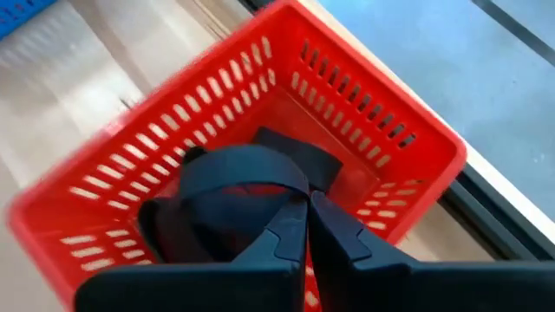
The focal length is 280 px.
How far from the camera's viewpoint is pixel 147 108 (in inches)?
4.69

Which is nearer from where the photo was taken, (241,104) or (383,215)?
(383,215)

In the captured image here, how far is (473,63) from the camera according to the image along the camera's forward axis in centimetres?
77.3

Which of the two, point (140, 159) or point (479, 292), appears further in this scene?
point (140, 159)

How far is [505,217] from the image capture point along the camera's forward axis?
15.2 centimetres

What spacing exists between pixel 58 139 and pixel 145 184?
7.7 cm

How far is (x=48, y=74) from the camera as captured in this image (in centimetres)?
18.6

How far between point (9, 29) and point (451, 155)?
0.28 meters

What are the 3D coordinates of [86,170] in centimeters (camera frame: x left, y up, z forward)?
(8.2, -0.6, 11.7)

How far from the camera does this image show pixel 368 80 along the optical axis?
0.13m

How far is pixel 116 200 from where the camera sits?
0.450 feet

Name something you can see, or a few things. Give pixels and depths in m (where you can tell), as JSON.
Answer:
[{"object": "red basket", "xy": [373, 113], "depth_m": 0.144}, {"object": "thick black rubber band", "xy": [243, 165]}]

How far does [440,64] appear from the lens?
0.77 m

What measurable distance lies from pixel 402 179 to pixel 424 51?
0.77 m

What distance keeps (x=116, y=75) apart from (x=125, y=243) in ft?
0.37

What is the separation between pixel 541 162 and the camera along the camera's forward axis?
0.70 metres

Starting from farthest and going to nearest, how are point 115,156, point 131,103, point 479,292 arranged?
point 131,103 > point 115,156 > point 479,292

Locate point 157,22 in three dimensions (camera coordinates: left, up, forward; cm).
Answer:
(9.0, 9.5, 19.9)
